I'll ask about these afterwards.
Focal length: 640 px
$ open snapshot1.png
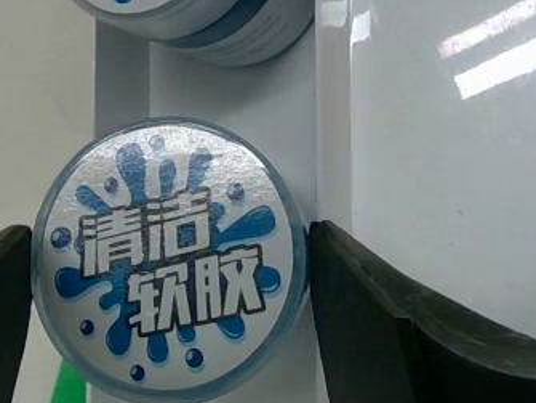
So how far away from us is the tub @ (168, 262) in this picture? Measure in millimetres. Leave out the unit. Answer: 130
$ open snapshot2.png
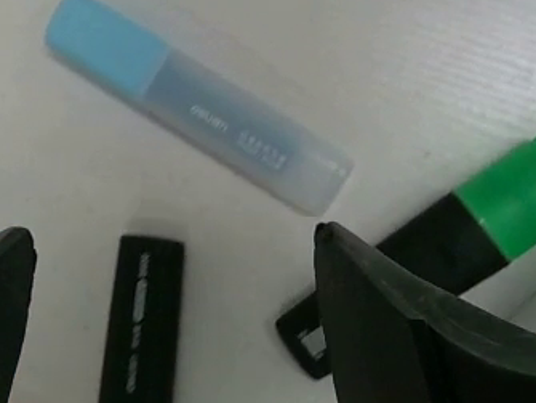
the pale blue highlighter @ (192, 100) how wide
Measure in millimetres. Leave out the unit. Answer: 26
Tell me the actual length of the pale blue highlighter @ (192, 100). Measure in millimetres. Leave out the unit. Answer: 117
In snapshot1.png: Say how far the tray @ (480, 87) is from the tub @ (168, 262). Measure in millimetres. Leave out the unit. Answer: 122
